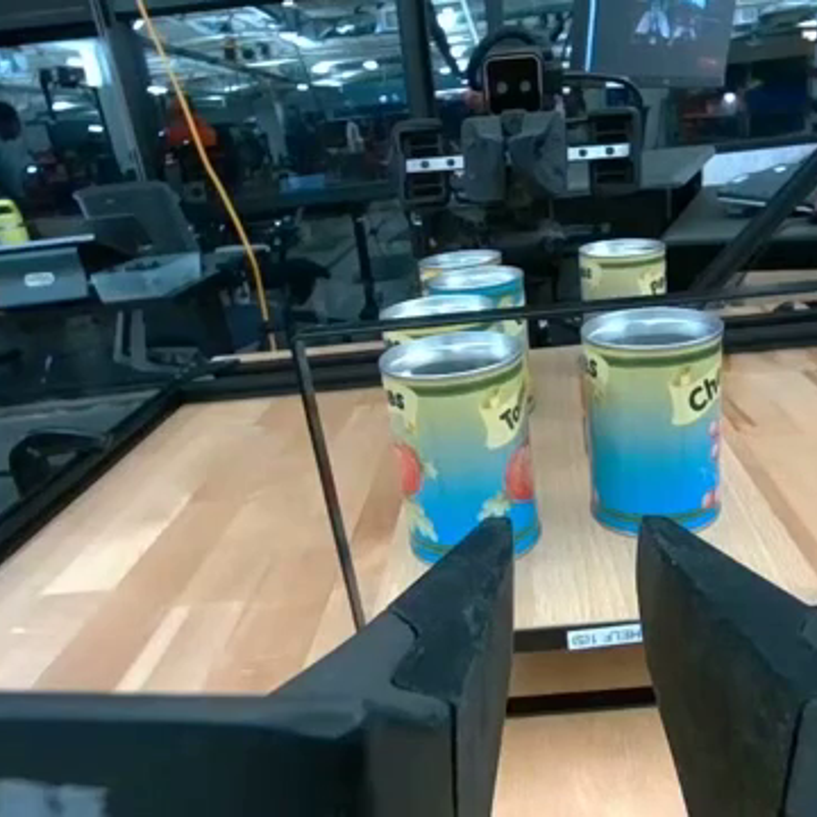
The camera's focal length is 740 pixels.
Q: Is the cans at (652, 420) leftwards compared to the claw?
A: nope
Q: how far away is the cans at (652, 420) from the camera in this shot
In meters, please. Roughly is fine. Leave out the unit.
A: 0.34
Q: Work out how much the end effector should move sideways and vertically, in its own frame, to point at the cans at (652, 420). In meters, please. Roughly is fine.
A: right 0.06, then down 0.06
